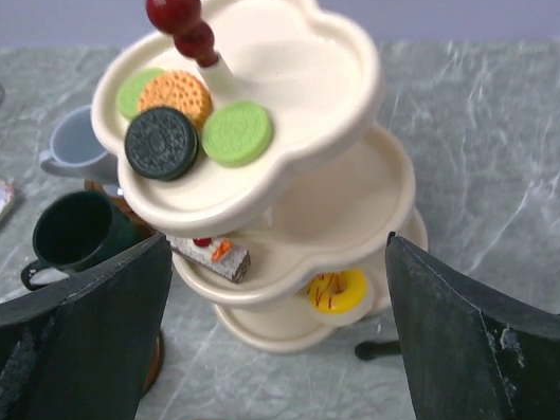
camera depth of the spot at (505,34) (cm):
57.7
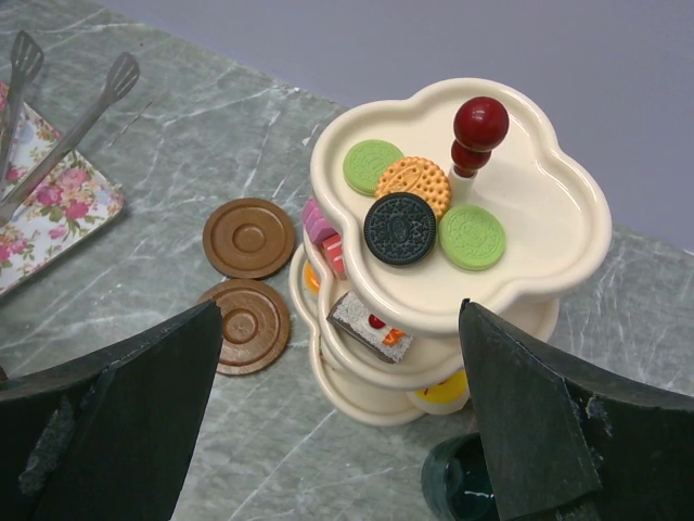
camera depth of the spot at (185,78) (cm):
62.3
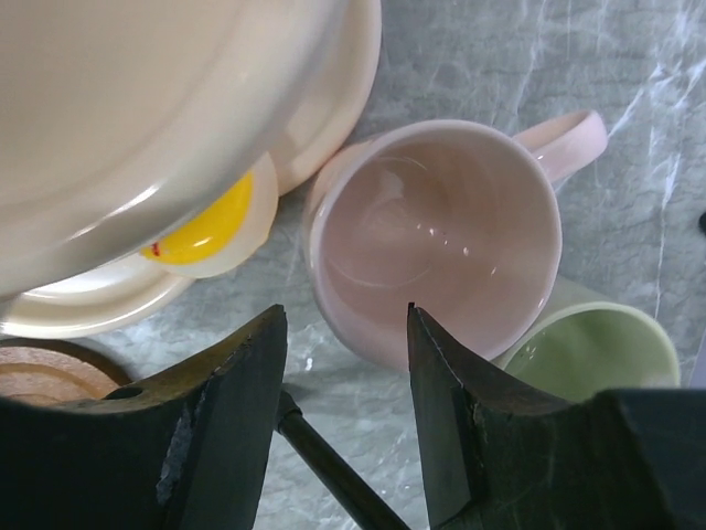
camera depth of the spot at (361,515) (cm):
16.4
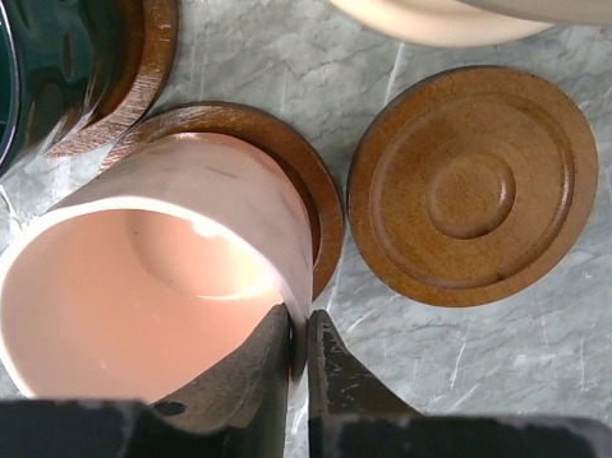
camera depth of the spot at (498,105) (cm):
20.3
